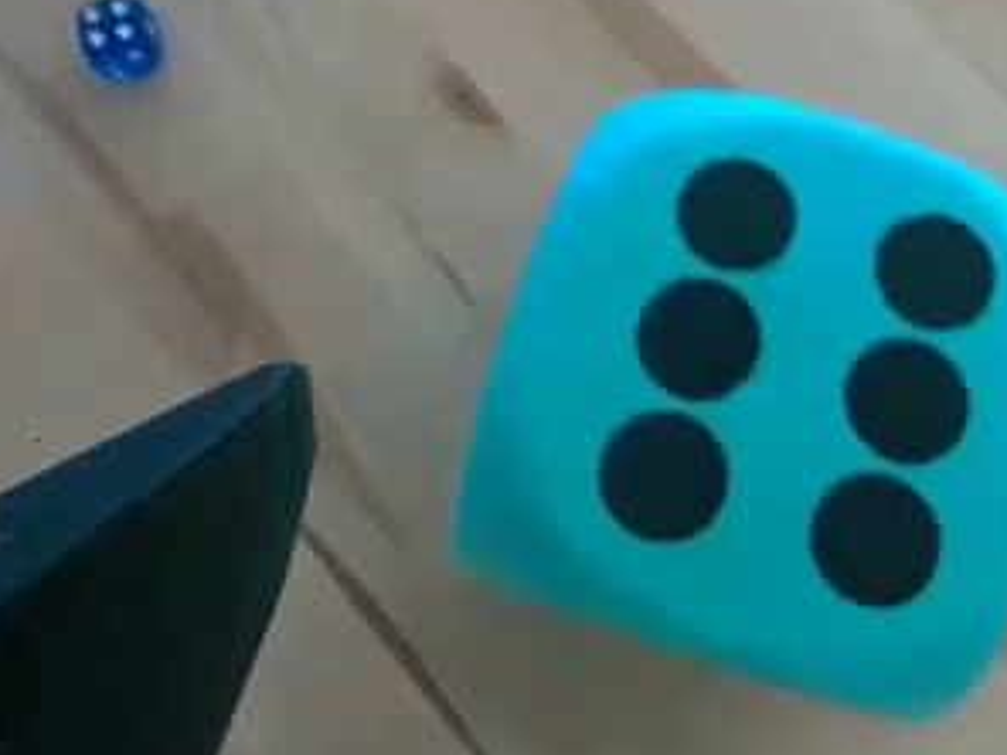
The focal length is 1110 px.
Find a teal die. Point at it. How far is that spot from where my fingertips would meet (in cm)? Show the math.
Where the fingertips would meet: at (742, 422), depth ≈ 10.9 cm
Teal die: at (767, 399), depth ≈ 14.9 cm
Forward = object depth - fingertip depth = 14.9 - 10.9 = 4.0 cm
Right of the fingertips ≈ 0.7 cm
Down from the fingertips ≈ 0.4 cm
Total distance = √(forward² + right² + down²) = √(4.0² + 0.7² + 0.4²) = 4.1 cm
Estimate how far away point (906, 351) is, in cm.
15.2
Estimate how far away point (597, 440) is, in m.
0.147
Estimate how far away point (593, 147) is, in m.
0.165
